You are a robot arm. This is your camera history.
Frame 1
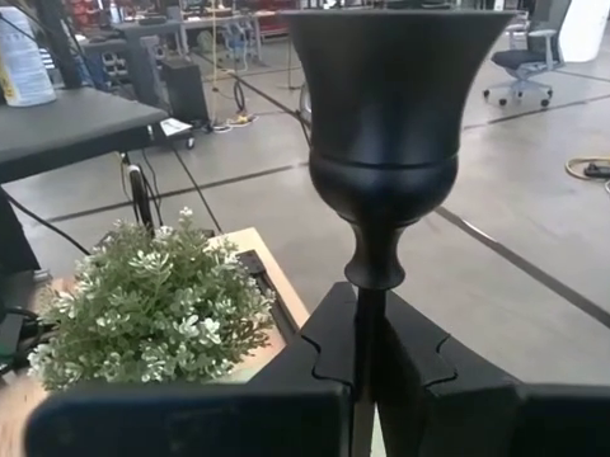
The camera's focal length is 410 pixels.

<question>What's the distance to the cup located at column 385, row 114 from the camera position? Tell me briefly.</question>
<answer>It's about 0.07 metres away.</answer>
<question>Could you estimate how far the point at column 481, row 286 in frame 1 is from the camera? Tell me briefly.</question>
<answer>The depth is 1.81 metres.</answer>
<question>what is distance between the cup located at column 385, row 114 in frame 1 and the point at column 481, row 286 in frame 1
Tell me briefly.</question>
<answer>About 1.92 metres, straight-line.</answer>
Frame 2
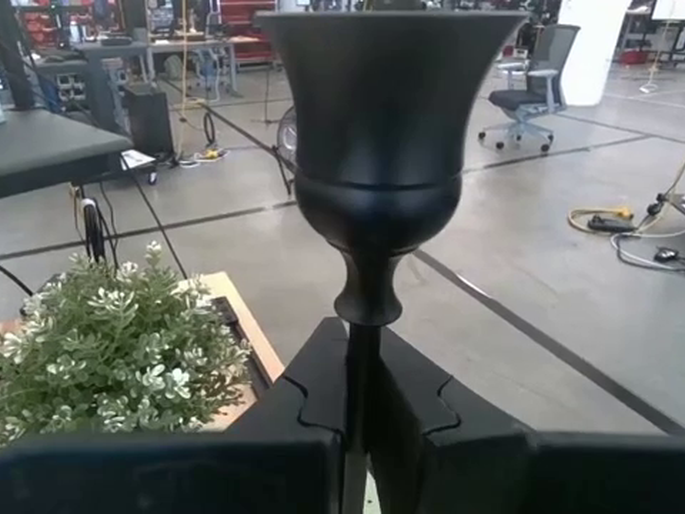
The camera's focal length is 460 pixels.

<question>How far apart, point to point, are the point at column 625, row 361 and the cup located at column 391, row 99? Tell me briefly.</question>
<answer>roughly 2.12 metres</answer>
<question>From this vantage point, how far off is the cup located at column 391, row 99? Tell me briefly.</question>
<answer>It's about 0.07 metres away.</answer>
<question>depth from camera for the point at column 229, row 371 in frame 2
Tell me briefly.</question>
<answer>The point at column 229, row 371 in frame 2 sits about 0.34 metres away.</answer>
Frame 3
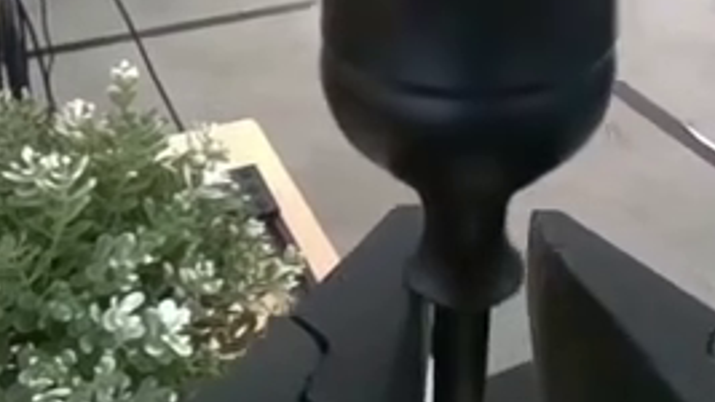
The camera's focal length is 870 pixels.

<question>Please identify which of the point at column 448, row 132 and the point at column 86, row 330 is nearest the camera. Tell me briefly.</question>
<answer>The point at column 448, row 132 is closer.</answer>
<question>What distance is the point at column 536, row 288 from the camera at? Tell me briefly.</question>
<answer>Close to 0.10 metres.</answer>
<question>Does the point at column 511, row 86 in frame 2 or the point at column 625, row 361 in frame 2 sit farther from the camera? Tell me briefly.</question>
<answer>It's the point at column 511, row 86 in frame 2.</answer>
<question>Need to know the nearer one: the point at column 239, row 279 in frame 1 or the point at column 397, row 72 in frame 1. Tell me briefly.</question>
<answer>The point at column 397, row 72 in frame 1 is nearer the lens.</answer>
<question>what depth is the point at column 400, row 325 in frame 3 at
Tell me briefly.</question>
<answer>Its depth is about 0.08 metres.</answer>
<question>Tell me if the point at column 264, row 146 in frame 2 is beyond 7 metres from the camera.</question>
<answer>no</answer>
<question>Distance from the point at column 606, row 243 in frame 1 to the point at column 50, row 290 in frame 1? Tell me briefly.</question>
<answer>Best guess: 2.35 metres.</answer>
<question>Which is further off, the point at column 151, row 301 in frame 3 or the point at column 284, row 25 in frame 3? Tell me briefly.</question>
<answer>It's the point at column 284, row 25 in frame 3.</answer>
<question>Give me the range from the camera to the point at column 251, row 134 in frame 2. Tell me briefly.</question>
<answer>That's 4.55 metres.</answer>
